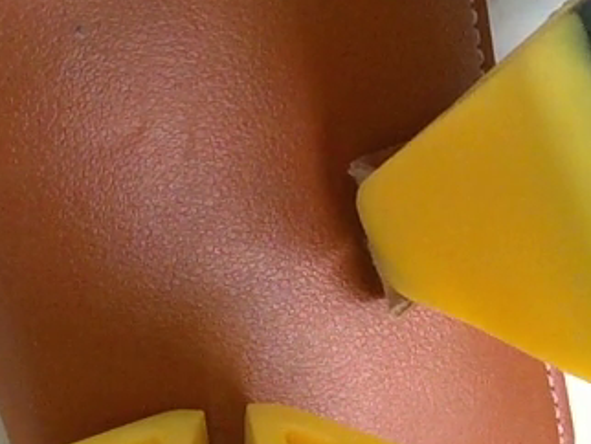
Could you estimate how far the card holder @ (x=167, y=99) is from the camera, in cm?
Looking through the camera, the card holder @ (x=167, y=99) is about 8.1 centimeters away.
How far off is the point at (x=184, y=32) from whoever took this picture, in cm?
The distance between the lens and the point at (x=184, y=32) is 8.1 centimeters.
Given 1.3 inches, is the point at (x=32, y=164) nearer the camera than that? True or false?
False
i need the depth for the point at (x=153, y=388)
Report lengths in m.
The distance from the camera to the point at (x=153, y=388) is 0.087 meters.
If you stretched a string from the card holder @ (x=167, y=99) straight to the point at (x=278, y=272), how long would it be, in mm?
The direct distance between the card holder @ (x=167, y=99) and the point at (x=278, y=272) works out to 26 millimeters.
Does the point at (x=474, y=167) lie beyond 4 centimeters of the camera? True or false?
True
